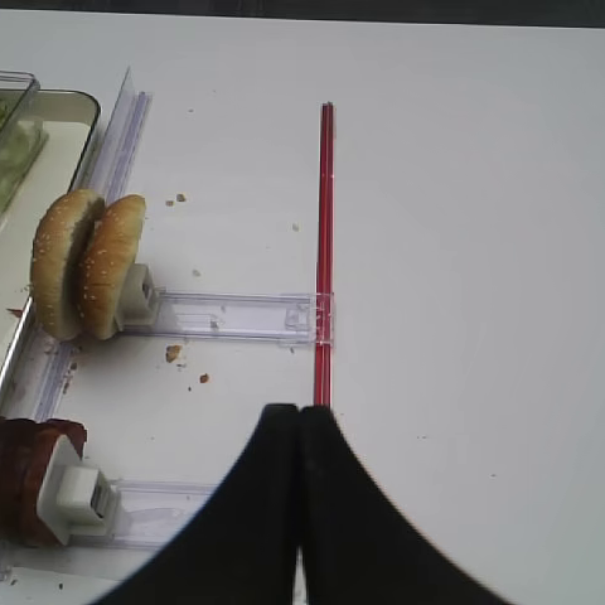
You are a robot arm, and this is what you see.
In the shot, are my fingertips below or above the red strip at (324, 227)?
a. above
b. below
b

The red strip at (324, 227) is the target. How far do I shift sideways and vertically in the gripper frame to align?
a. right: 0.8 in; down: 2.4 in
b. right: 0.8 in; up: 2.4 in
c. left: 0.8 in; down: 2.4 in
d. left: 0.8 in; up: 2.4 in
a

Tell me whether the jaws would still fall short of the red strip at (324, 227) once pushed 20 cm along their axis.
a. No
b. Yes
b

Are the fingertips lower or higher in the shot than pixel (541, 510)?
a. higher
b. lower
a

